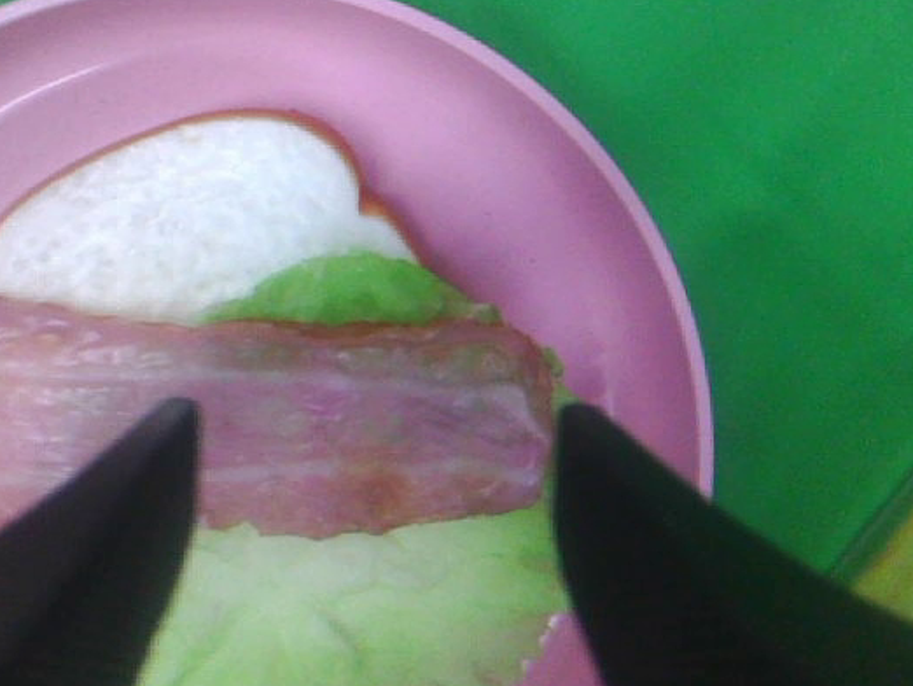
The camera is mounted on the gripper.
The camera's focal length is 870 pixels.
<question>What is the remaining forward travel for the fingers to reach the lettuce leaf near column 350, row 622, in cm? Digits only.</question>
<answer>4.3</answer>
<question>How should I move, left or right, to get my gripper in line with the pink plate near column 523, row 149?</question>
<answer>right</answer>
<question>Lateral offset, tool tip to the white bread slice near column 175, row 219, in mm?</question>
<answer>41 to the left</answer>
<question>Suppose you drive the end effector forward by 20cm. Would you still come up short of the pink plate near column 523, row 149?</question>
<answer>no</answer>
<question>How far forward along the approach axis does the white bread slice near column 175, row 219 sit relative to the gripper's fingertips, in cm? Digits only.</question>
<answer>6.6</answer>
